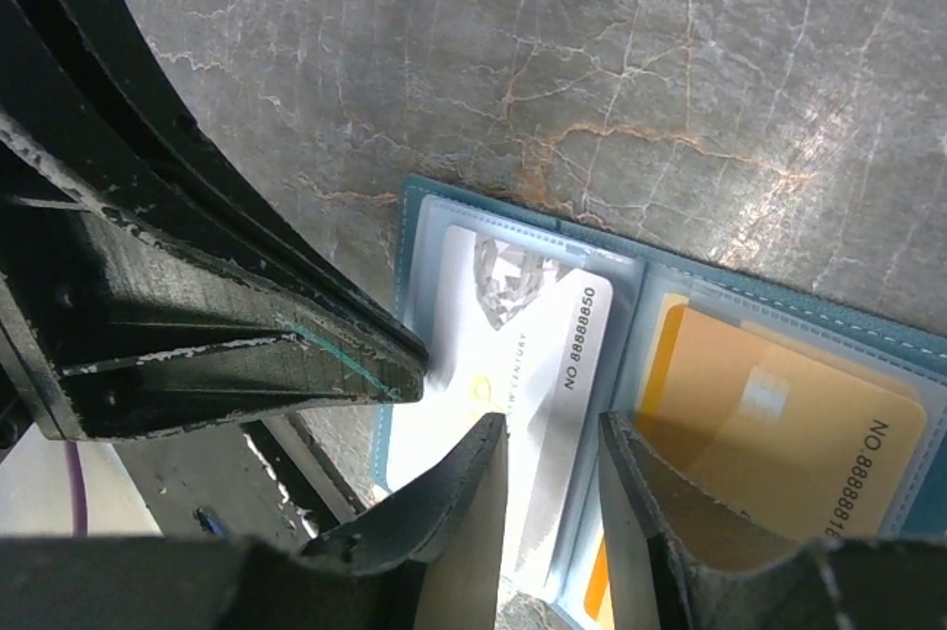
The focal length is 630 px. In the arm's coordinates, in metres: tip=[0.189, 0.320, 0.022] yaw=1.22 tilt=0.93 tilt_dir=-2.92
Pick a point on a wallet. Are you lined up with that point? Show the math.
Wallet: at (838, 419)
Spot straight below the gripper: (574, 417)
Offset right in the picture ≈ 0.061 m
Offset up in the picture ≈ 0.008 m
Picture right, in the arm's axes = (cos(yaw), sin(yaw)) = (cos(1.22), sin(1.22)) = (0.344, 0.939)
Picture up, in the arm's axes = (-sin(yaw), cos(yaw)) = (-0.939, 0.344)
Move = offset right × picture right + offset up × picture up = 0.061 × (0.344, 0.939) + 0.008 × (-0.939, 0.344) = (0.013, 0.060) m
Target = tip + move = (0.189, 0.320) + (0.013, 0.060) = (0.202, 0.380) m
Length of the move = √(0.013² + 0.060²) = 0.061 m
Lined up (within 0.02 m)? 0.061 ≥ 0.02, so no
